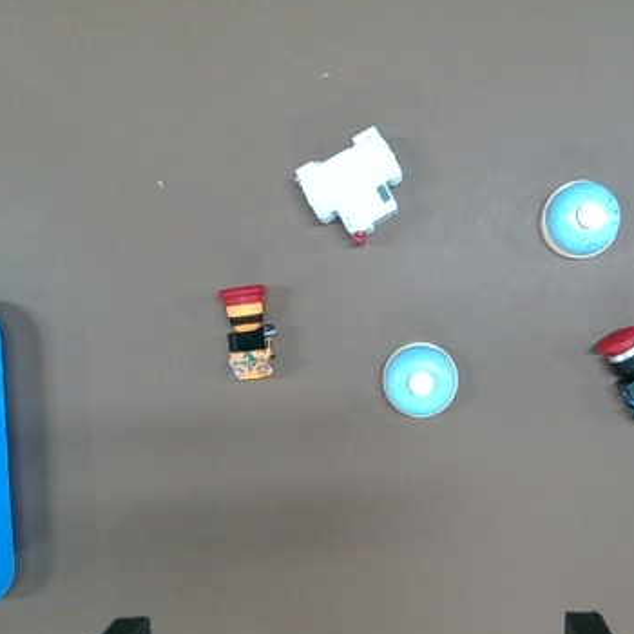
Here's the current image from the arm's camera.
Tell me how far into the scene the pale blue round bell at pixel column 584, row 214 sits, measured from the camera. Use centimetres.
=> 56.4
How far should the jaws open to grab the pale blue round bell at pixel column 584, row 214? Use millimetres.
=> 64
